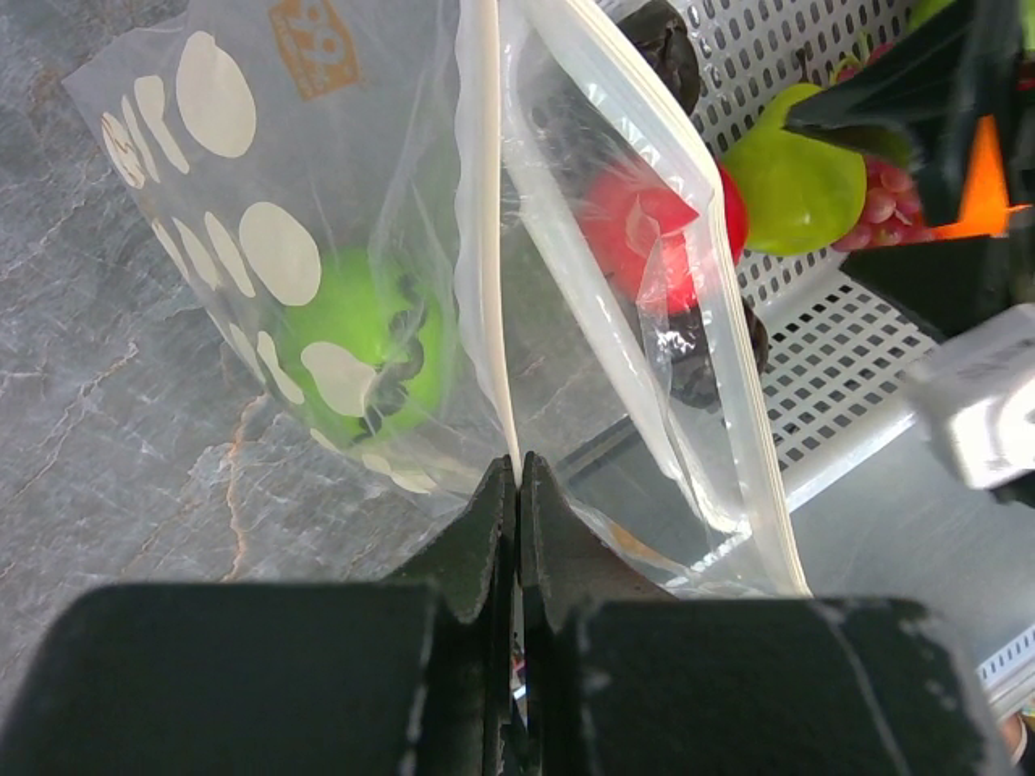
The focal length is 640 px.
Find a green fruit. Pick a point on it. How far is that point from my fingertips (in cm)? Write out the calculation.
Where the fingertips would meet: at (519, 470), depth ≈ 14.9 cm
Green fruit: at (802, 186), depth ≈ 29.4 cm
Forward = object depth - fingertip depth = 29.4 - 14.9 = 14.5 cm
Right of the fingertips ≈ 13.0 cm
Down from the fingertips ≈ -11.4 cm
Distance = √(forward² + right² + down²) = √(14.5² + 13.0² + (-11.4)²) = 22.6 cm
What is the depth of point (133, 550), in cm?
32.8
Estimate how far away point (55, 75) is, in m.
0.252
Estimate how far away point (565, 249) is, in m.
0.235
